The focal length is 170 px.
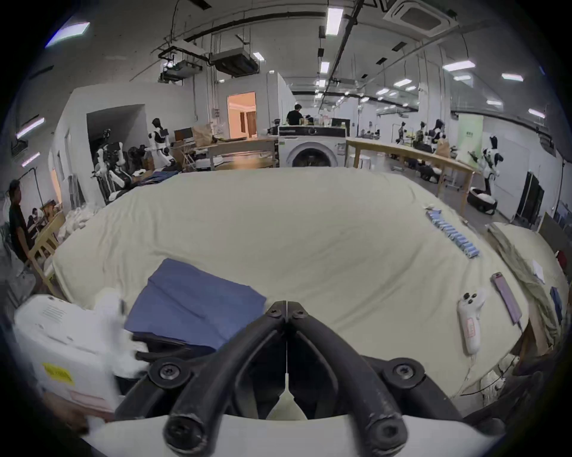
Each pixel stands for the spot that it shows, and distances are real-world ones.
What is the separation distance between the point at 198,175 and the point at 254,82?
239.31 inches

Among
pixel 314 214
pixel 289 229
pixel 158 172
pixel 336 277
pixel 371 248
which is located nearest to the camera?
pixel 336 277

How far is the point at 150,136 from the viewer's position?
8.197 feet

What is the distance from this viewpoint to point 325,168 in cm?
98.3

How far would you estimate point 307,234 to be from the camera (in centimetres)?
40.4

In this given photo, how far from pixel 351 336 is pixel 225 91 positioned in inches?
288.63

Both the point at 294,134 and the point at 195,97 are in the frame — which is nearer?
the point at 294,134

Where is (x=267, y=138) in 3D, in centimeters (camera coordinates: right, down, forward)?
(-17.7, -85.5, 145.5)

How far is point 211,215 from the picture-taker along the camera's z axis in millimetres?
499

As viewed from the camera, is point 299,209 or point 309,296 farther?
point 299,209

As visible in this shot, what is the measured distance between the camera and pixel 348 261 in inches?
12.65

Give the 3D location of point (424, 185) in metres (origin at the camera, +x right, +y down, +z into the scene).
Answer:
(2.979, -0.933, 2.757)

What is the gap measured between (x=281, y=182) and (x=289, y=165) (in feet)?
2.607

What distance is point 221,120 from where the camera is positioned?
5.351 m

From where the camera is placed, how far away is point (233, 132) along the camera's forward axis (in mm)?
5978

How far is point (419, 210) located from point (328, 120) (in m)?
1.259

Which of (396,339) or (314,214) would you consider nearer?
(396,339)

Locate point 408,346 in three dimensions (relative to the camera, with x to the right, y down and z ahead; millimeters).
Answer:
(180, 172, 164)

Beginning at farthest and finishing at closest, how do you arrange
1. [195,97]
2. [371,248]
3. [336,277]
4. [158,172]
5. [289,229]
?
1. [195,97]
2. [158,172]
3. [289,229]
4. [371,248]
5. [336,277]

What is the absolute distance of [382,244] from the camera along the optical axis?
36.2cm

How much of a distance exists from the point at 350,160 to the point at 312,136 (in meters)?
0.398

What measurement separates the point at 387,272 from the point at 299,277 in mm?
176

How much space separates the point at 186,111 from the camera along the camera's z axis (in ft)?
14.118
